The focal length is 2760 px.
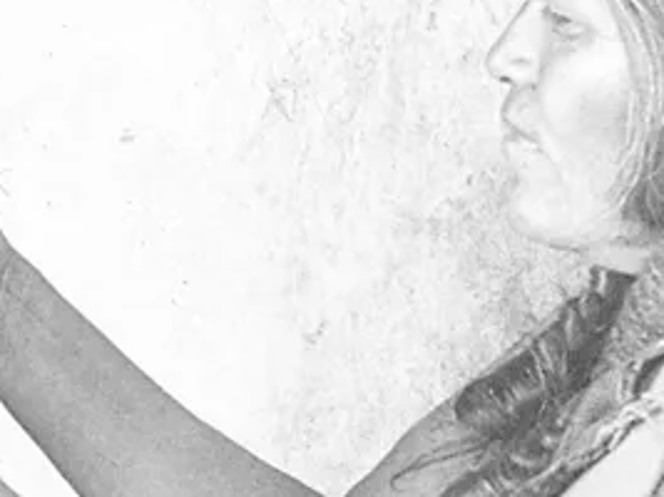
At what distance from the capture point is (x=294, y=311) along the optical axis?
2.04 metres

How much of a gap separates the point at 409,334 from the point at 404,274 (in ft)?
0.20

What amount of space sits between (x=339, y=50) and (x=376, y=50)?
3cm

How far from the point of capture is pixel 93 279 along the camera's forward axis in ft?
6.58

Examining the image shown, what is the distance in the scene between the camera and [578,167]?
1.89 meters

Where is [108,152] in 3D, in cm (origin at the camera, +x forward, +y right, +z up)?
(199, -16, 7)

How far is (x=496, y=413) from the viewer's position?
2066 millimetres

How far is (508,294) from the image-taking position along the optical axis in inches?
81.2

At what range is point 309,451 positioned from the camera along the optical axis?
7.07 feet

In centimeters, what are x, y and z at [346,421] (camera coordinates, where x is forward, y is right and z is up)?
(212, 1, -13)

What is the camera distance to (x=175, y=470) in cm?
208

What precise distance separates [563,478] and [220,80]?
377mm

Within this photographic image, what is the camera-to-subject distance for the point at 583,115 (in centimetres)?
187

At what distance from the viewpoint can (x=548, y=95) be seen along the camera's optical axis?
1.89 meters

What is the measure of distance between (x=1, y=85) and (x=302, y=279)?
0.26 metres

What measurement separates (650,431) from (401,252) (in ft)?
0.91

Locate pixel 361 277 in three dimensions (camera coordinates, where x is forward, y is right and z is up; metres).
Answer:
(2.03, 0.02, -0.02)

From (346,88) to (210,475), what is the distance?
323 millimetres
